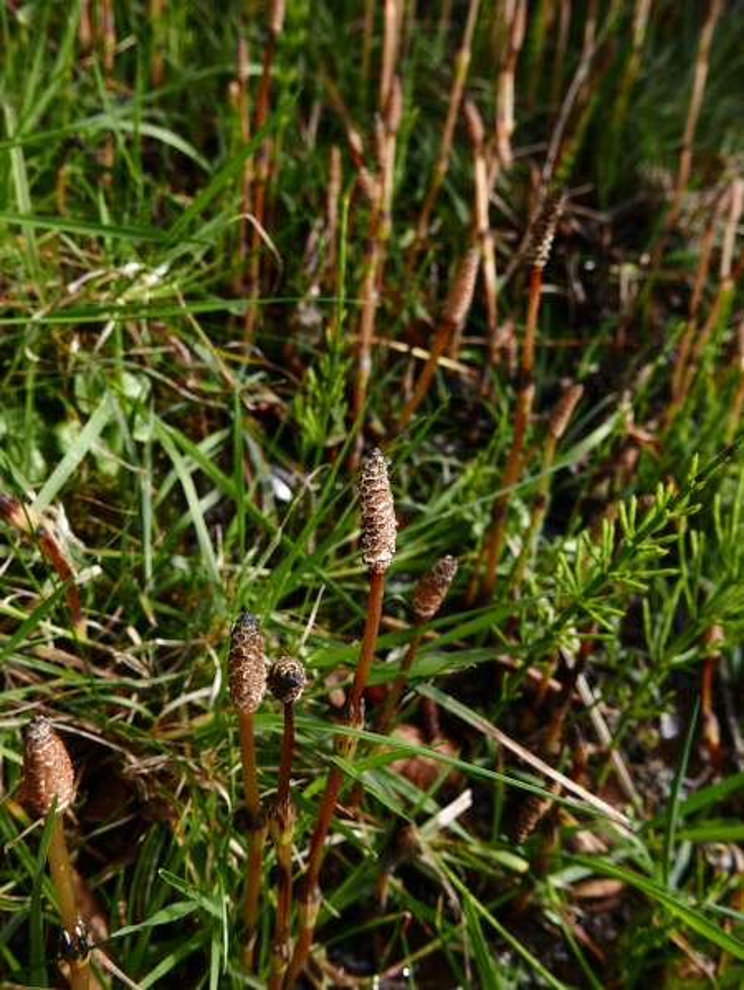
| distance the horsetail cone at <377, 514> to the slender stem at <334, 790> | 82 mm |
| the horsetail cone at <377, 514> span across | 7 mm |
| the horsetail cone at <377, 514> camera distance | 257 mm |
